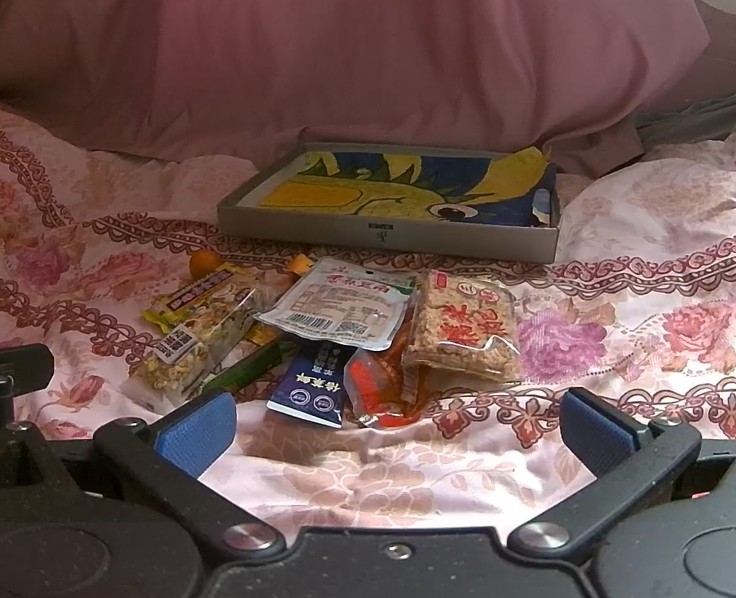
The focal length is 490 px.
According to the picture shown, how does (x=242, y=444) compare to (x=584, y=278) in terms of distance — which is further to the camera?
(x=584, y=278)

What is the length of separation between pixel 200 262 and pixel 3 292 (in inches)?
10.41

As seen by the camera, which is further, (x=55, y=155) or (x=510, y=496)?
(x=55, y=155)

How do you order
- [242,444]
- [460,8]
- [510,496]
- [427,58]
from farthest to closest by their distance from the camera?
[427,58] → [460,8] → [242,444] → [510,496]

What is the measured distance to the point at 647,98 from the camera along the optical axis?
574mm

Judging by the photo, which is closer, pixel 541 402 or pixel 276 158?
pixel 541 402

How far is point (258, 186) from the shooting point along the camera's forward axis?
24.02 inches

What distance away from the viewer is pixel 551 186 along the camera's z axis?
1.786 feet

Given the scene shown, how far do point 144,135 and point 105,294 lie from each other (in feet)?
1.773

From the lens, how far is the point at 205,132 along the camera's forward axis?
82.3 cm

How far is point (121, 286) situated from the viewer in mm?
485

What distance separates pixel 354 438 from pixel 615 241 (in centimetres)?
34.8

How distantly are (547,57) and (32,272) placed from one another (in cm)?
72.5

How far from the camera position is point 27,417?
1.000 feet

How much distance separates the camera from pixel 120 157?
0.741 metres

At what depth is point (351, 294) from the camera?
1.358 feet

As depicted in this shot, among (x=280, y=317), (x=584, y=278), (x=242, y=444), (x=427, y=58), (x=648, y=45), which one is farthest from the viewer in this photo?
(x=427, y=58)

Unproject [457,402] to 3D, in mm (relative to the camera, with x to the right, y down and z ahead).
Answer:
(59, 69, 325)

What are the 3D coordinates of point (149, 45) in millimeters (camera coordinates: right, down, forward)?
(-428, -476, 808)

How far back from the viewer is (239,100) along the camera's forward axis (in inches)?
32.50

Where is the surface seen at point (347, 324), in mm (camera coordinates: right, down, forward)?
(-15, 19, 372)

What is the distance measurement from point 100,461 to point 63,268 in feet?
1.884

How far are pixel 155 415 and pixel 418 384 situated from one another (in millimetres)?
187
